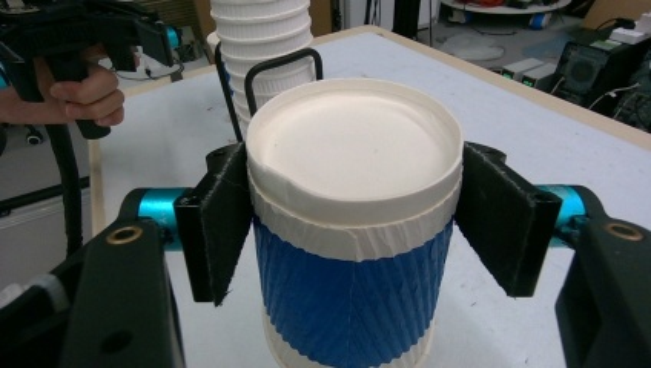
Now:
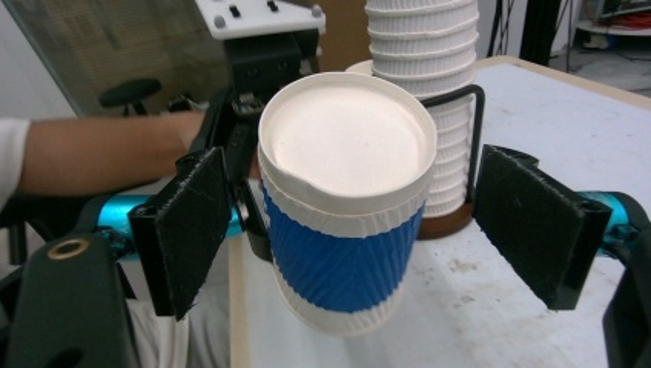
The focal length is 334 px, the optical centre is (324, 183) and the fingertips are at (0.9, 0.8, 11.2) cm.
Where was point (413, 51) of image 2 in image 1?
[247, 15]
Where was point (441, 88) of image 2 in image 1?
[278, 51]
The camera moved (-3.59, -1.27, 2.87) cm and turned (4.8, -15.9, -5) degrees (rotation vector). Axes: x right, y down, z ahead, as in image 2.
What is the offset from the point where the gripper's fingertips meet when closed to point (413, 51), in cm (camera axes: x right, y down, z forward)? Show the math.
In image 1: (247, 15)
Lens distortion: small
Without the rotation = (247, 15) rotated by (-4.8, 15.9, 5) degrees = (355, 50)
Parallax in x = 355 - 413 = -58 px
Pixels from centre = 355 - 324 = 31 px
Depth = (focal length * move right - pixels from centre * move ahead) / parallax = (334 * (-3.59) - 31 * 2.87) / (-58) = (-1199.06 - 88.97) / (-58) = -1288.03 / (-58) = 22.2 cm
Right of the camera = (x - centre x) * depth / focal length = (413 - 324) * 22.2 / 334 = 5.9 cm
Down from the camera = (y - centre y) * depth / focal length = (51 - 183) * 22.2 / 334 = -8.8 cm
From the fingertips = (right, down, depth) - fingertips = (5.9, -8.8, 22.2) - (0.9, 0.8, 11.2) = (5.0, -9.6, 11.0) cm
Between the fingers? no
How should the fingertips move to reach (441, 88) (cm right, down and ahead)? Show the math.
In image 1: (278, 51)
Lens distortion: small
Without the rotation = (278, 51) rotated by (-4.8, 15.9, 5) degrees = (381, 83)
Parallax in x = 381 - 441 = -60 px
Pixels from centre = 381 - 324 = 57 px
Depth = (focal length * move right - pixels from centre * move ahead) / parallax = (334 * (-3.59) - 57 * 2.87) / (-60) = (-1199.06 - 163.59) / (-60) = -1362.65 / (-60) = 22.7 cm
Right of the camera: about 8.0 cm
Down from the camera: about -6.6 cm
From the fingertips = (right, down, depth) - fingertips = (8.0, -6.6, 22.7) - (0.9, 0.8, 11.2) = (7.1, -7.4, 11.5) cm
Between the fingers? no
